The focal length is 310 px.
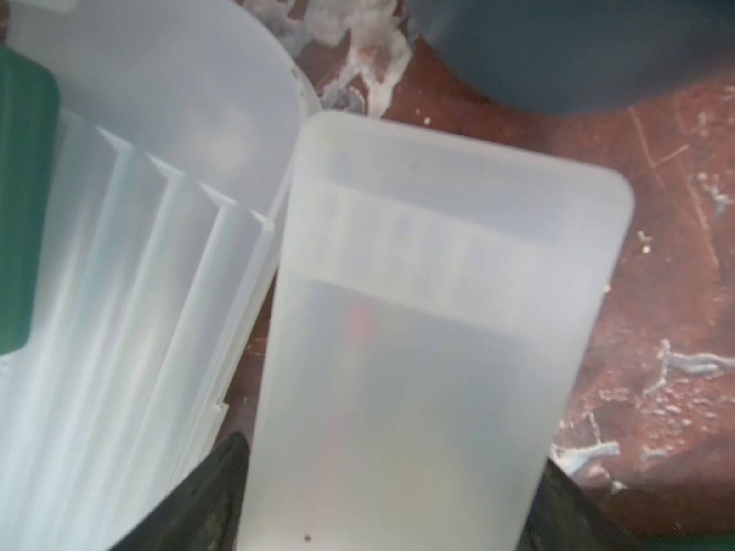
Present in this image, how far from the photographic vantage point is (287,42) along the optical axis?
8.5 cm

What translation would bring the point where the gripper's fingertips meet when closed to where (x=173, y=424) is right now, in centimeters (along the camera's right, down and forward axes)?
(-6.8, -0.2, 1.1)

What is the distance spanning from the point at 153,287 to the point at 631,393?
0.149 metres

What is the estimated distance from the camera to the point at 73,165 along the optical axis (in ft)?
0.311

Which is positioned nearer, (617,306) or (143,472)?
(617,306)

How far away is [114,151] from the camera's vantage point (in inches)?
3.64

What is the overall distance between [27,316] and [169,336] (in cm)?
4.8

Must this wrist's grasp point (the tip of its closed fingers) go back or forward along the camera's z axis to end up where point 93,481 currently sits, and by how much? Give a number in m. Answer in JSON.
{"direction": "forward", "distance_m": 0.019}

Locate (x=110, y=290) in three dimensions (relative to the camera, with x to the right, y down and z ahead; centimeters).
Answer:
(-8.2, 0.4, 10.1)

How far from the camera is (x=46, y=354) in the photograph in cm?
10.8

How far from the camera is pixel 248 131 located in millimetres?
88

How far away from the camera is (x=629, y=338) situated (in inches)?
3.47

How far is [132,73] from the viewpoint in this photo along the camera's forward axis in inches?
3.47

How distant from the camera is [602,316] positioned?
0.289ft

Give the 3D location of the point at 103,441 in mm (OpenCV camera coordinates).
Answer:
(-93, 55, 112)

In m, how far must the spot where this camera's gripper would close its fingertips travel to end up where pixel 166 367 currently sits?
0.072

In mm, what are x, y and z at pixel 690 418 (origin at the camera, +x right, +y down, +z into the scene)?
(95, 39, 90)

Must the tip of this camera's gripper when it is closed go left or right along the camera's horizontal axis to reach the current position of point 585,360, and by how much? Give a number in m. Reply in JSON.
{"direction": "right", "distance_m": 0.062}

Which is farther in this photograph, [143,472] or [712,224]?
[143,472]

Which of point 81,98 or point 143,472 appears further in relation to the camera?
point 143,472

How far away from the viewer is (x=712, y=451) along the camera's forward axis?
0.091 metres

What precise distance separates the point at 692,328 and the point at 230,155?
0.139m

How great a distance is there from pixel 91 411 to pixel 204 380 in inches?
1.77

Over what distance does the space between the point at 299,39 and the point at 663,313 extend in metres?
0.124
